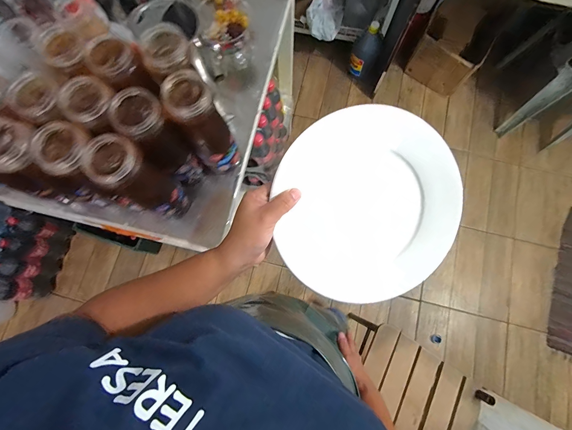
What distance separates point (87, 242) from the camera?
55.50 inches

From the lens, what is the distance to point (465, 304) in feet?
4.586

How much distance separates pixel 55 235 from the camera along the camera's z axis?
1367 millimetres

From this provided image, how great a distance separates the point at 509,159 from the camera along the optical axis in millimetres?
1543

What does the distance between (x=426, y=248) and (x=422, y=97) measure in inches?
60.98

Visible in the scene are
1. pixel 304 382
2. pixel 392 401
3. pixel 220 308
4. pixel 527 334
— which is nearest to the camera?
pixel 304 382

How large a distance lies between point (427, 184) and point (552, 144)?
1.707 m

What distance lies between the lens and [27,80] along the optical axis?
44.7 cm

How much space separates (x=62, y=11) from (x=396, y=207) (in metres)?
0.791

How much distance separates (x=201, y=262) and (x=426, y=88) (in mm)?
1761

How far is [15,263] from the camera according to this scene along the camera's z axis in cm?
119.0

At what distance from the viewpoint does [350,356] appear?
597 millimetres

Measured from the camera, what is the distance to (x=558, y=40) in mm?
1159

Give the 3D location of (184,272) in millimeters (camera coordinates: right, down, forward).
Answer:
(-127, 71, 355)

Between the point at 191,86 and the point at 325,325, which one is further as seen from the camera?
the point at 325,325

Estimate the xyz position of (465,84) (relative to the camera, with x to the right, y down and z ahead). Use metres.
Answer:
(1.033, -0.753, 1.675)

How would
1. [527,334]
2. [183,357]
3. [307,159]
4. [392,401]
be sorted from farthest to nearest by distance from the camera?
[527,334]
[392,401]
[307,159]
[183,357]

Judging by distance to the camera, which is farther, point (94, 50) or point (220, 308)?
point (94, 50)

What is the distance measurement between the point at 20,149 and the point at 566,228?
85.55 inches

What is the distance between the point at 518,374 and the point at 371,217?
1544 mm

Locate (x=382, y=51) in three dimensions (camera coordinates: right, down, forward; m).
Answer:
(0.516, -0.872, 1.546)

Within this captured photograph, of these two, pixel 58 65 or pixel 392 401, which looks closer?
pixel 58 65

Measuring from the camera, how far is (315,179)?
0.378 m
